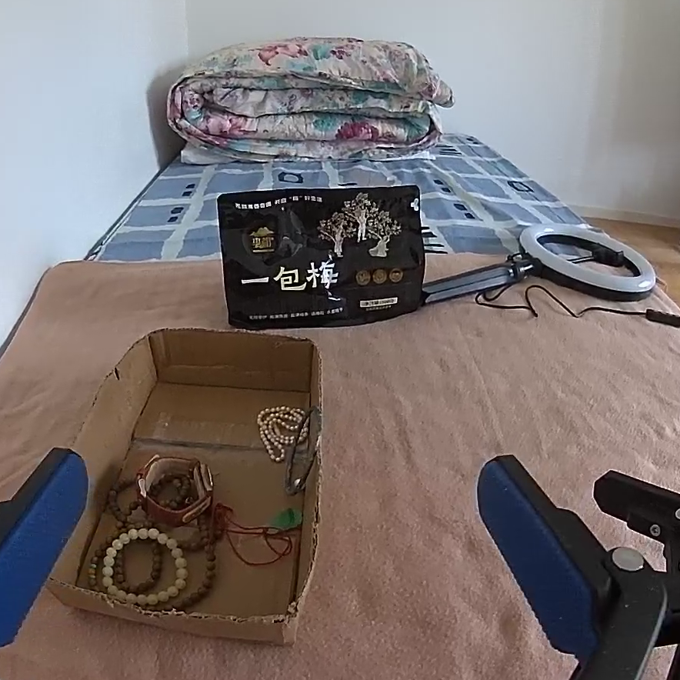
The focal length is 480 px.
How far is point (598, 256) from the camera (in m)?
0.68
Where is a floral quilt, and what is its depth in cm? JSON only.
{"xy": [304, 97], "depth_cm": 111.8}
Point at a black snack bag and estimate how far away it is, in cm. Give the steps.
Location: (308, 257)
Edges: (223, 263), (423, 249)
Size in pixels = √((423 - 223)² + (263 - 249)²) = 200 px
True size ≈ 23.1 cm
Distance from the camera = focal length · true size / size in pixels = 480 · 23.1 / 200 = 55.4 cm
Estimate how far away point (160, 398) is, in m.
0.44
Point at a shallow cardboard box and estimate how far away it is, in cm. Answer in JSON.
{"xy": [188, 392], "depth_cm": 44.9}
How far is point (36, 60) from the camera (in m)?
0.56
